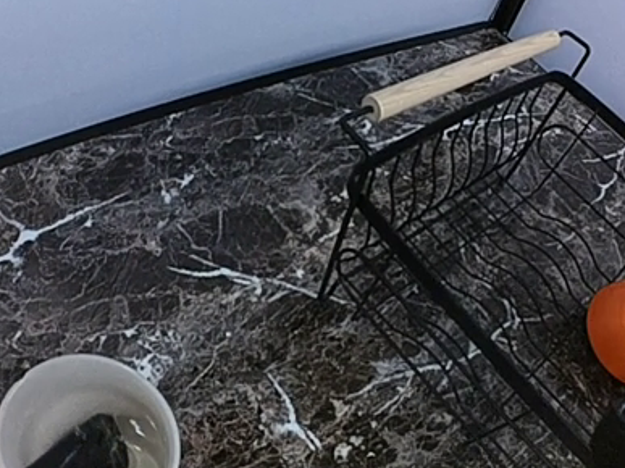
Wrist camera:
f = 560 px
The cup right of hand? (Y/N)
N
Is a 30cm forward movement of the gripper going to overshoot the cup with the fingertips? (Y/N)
Y
